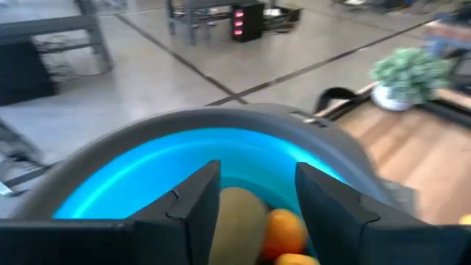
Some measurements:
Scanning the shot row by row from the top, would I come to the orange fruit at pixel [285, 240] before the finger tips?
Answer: no
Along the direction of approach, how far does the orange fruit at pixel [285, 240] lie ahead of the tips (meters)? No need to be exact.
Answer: around 0.03 m
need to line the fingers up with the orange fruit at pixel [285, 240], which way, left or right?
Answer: right
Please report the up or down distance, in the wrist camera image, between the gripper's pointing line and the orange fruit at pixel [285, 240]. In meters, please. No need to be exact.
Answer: 0.07 m down
